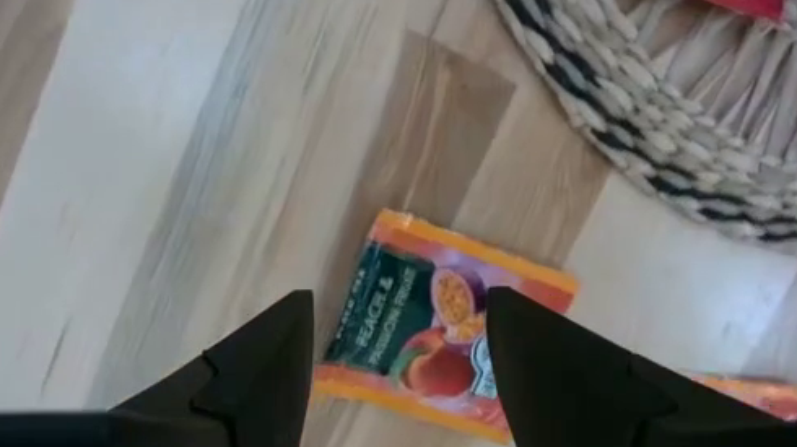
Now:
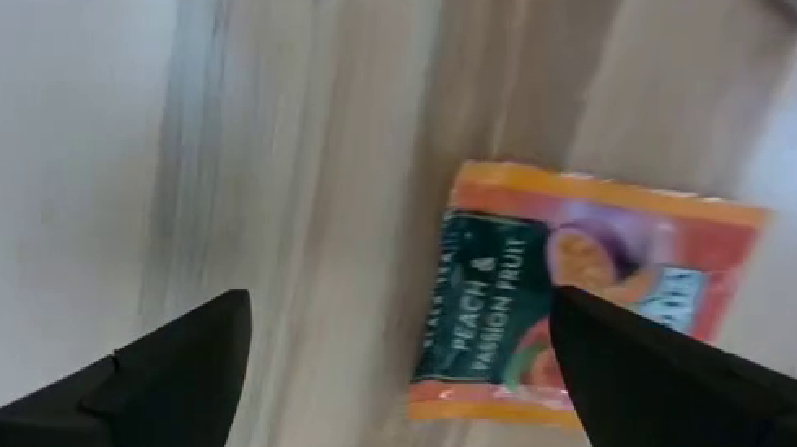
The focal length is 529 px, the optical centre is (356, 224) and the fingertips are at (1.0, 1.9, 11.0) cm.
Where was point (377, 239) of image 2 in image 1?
[316, 252]
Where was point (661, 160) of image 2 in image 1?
[514, 235]
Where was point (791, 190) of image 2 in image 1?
[593, 273]
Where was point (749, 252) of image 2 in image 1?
[566, 308]
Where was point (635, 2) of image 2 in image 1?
[507, 131]
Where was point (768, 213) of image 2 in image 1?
[579, 285]
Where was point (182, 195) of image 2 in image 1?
[188, 196]
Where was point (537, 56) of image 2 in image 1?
[441, 151]
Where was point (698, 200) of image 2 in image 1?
[537, 267]
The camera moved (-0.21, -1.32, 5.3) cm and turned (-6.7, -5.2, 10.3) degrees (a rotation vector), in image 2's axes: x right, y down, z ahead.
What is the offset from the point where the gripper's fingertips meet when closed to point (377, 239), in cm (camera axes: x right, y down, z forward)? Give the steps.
In image 1: (316, 252)
Lens distortion: small
Corrected for the turn = (316, 252) rotated by (6.7, 5.2, -10.3) degrees = (364, 193)
Parallax in y = 193 − 239 = -46 px
Pixels from centre = 193 − 224 = -31 px
Depth = (focal length × move down − pixels from centre × move ahead) ÷ parallax = (529 × (-1.32) − (-31) × 5.3) ÷ (-46) = (-698.28 − (-164.3)) ÷ (-46) = -533.98 ÷ (-46) = 11.6 cm
Right of the camera = (x − centre x) × depth ÷ focal length = (377 − 356) × 11.6 ÷ 529 = 0.5 cm
Down from the camera = (y − centre y) × depth ÷ focal length = (239 − 224) × 11.6 ÷ 529 = 0.3 cm
Offset = (right, down, depth) − fingertips = (0.5, 0.3, 11.6) − (1.0, 1.9, 11.0) = (-0.5, -1.6, 0.6) cm
Between the fingers? maybe
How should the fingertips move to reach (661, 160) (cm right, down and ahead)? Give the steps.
In image 1: (514, 235)
Lens distortion: small
Corrected for the turn = (514, 235) rotated by (6.7, 5.2, -10.3) degrees = (563, 139)
Parallax in x = 563 − 661 = -98 px
Pixels from centre = 563 − 356 = 207 px
Depth = (focal length × move right − pixels from centre × move ahead) ÷ parallax = (529 × (-0.21) − 207 × 5.3) ÷ (-98) = (-111.09 − 1097.1) ÷ (-98) = -1208.19 ÷ (-98) = 12.3 cm
Right of the camera = (x − centre x) × depth ÷ focal length = (661 − 356) × 12.3 ÷ 529 = 7.1 cm
Down from the camera = (y − centre y) × depth ÷ focal length = (160 − 224) × 12.3 ÷ 529 = -1.5 cm
Offset = (right, down, depth) − fingertips = (7.1, -1.5, 12.3) − (1.0, 1.9, 11.0) = (6.1, -3.4, 1.3) cm
Between the fingers? no
